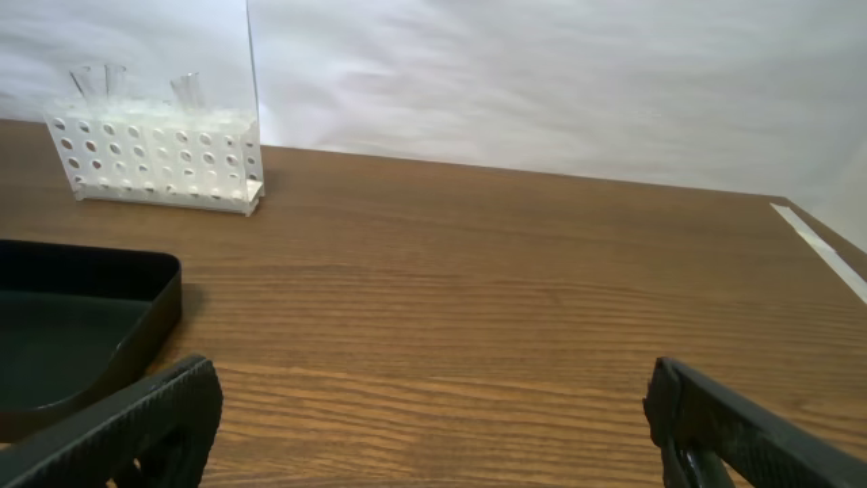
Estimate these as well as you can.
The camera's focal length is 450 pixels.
Q1. If the gripper's fingertips can go 20 cm, is the white rack seen at <149, 153> too far away to reach in a straight line? Write 1 for yes and 0 for no.
A1. 1

Q2. For the gripper to distance itself from the black tray seen at <88, 297>, does it need to move left or right?
A2. right

Q3. In the image, should the black tray seen at <88, 297> move up or down to reach the white rack seen at <149, 153>?
A3. up

